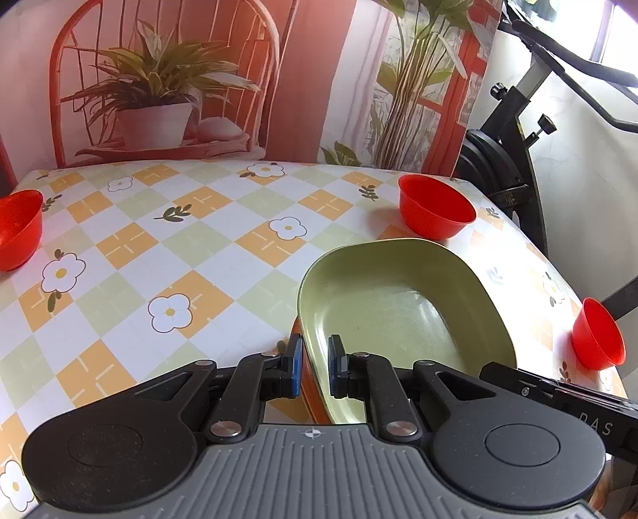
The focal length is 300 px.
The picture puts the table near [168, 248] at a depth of 11.1 in.
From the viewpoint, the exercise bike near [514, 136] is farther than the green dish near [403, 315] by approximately 16.0 in.
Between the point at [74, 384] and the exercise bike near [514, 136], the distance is 38.1 in.
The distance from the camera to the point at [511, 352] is 6.5 in.
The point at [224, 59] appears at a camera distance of 15.4 in.
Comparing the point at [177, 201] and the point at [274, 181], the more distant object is the point at [274, 181].
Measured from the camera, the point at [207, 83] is 16.4 in away.
